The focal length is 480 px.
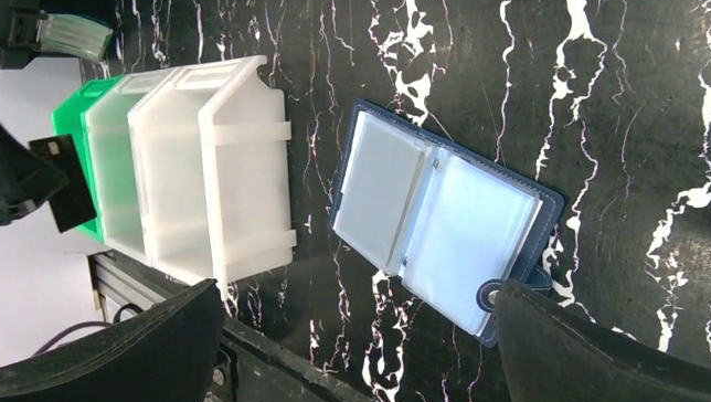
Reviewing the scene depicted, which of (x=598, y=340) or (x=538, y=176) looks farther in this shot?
(x=538, y=176)

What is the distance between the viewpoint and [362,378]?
15.09 inches

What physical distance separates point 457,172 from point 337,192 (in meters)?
0.114

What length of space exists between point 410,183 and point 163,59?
359mm

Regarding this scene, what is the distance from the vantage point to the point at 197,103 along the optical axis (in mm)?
443

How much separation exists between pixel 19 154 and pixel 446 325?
345 mm

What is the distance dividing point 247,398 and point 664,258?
1.460 ft

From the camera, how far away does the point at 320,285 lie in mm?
401

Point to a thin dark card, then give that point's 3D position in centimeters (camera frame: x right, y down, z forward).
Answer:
(75, 191), at (-26.8, -0.9, 46.0)

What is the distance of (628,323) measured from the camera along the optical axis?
0.773 feet

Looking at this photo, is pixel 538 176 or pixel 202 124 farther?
pixel 202 124

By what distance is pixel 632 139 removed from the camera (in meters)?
0.224

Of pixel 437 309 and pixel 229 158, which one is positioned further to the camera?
pixel 229 158

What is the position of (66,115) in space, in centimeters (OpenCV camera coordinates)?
(-35.0, -10.3, 58.6)

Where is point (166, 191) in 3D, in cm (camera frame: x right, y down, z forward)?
(-17.2, -0.8, 43.7)

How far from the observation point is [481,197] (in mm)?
272

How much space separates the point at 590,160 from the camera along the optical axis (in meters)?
0.238

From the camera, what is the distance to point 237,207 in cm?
36.9
